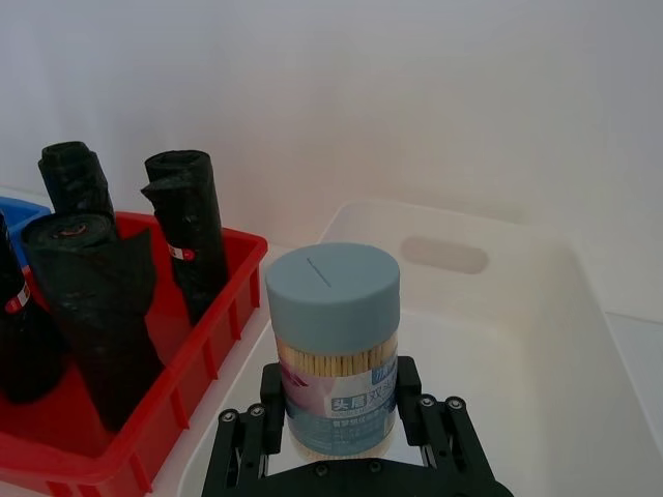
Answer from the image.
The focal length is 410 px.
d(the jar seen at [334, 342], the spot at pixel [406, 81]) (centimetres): 30.7
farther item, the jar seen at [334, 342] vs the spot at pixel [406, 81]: spot at pixel [406, 81]
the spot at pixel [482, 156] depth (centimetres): 37.9
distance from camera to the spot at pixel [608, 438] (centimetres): 21.0
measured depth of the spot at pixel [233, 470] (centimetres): 12.3
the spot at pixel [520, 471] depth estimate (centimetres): 27.0
